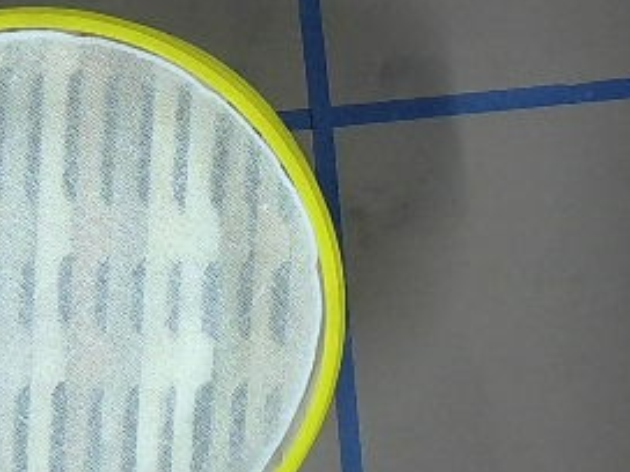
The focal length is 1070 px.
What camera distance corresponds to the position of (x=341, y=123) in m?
0.50

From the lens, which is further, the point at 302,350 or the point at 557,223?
the point at 557,223

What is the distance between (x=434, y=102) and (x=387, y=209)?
0.06 metres

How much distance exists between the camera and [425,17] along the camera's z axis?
497mm

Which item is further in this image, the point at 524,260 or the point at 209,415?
the point at 524,260

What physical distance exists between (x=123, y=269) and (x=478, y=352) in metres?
0.19

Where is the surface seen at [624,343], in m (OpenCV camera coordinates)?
(0.152, 0.053, 0.525)

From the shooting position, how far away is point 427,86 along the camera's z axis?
1.649 feet

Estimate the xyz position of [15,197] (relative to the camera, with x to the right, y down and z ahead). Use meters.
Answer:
(-0.115, -0.015, 0.420)

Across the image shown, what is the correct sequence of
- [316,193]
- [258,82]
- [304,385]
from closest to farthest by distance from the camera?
[316,193]
[304,385]
[258,82]

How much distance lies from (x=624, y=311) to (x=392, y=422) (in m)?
0.12

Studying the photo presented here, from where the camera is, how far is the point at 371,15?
1.628 feet

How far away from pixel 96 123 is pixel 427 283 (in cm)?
18.4

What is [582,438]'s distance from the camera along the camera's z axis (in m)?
0.53

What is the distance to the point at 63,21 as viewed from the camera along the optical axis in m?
0.39

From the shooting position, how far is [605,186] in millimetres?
513

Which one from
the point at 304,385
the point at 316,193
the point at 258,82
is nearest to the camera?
the point at 316,193

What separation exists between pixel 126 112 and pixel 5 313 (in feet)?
0.30

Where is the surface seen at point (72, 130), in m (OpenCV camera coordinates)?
(-0.093, -0.041, 0.416)

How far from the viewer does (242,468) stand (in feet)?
1.41

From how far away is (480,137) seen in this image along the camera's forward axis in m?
0.51

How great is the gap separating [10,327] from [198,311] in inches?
2.85

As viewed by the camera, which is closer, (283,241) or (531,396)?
(283,241)
